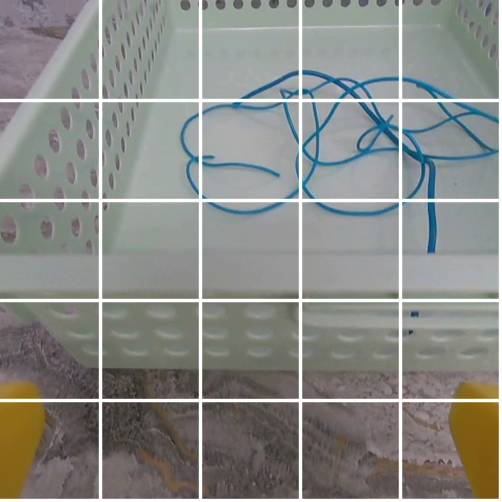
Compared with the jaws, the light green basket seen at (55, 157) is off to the left.
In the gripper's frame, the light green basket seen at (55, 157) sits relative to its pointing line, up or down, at 3.8 cm up.
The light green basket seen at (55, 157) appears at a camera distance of 15.1 cm.
